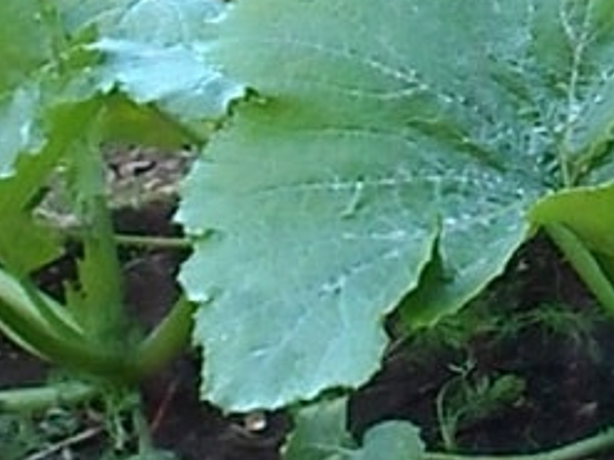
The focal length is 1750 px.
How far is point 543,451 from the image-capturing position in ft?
4.00

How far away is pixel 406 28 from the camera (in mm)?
1092

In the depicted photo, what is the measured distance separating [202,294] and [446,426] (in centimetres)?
32

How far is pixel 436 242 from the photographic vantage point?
3.21 feet

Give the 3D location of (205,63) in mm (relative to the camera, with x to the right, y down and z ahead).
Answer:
(-62, -103, 1089)

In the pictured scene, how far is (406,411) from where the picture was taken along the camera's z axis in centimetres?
128

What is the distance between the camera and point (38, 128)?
109cm

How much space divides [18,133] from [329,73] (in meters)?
0.19

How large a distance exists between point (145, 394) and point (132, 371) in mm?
77

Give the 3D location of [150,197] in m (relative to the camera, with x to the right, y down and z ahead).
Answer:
(-0.16, -0.03, 1.87)

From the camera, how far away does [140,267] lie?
1.60 meters

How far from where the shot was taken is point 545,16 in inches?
43.4

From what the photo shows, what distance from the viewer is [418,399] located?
4.26 ft

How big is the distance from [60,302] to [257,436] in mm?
293

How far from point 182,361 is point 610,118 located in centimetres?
48

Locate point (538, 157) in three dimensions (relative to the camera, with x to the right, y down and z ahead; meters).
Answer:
(0.14, -0.04, 1.08)

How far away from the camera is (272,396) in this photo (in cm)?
90

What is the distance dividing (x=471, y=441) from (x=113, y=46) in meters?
0.37
